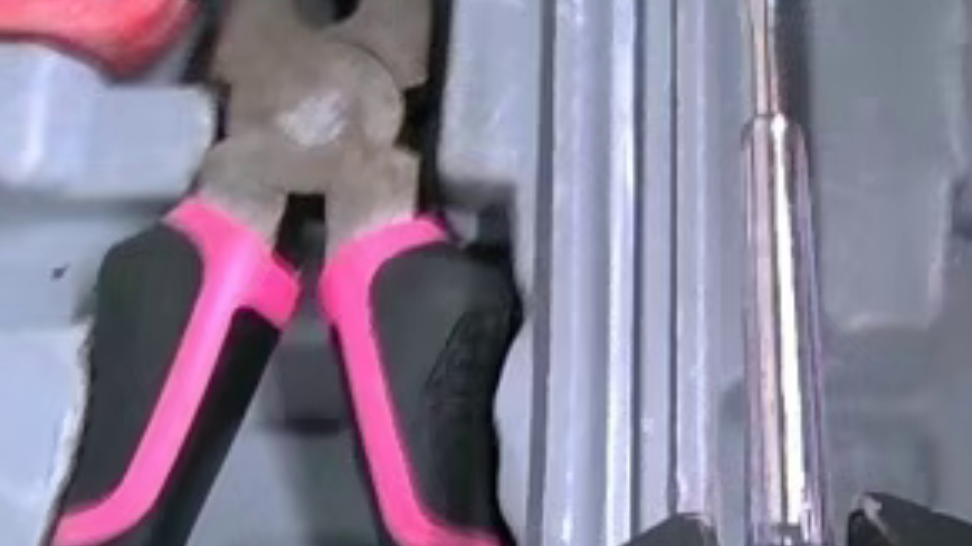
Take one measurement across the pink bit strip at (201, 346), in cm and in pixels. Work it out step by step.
Physical size ≈ 3.5 cm
Endpoints: (142, 517), (244, 227)
Size in the image = sqrt((244 - 142)^2 + (517 - 227)^2) = 307 px
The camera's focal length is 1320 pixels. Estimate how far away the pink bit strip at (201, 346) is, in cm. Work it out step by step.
Distance from the camera = focal length * physical size / size in the image = 1320 * 3.5 / 307 = 15.0 cm
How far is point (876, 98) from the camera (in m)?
0.165
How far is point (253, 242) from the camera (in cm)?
15.3
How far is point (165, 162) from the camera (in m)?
0.161
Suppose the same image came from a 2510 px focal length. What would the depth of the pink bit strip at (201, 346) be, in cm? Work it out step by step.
Distance from the camera = focal length * physical size / size in the image = 2510 * 3.5 / 307 = 28.6 cm
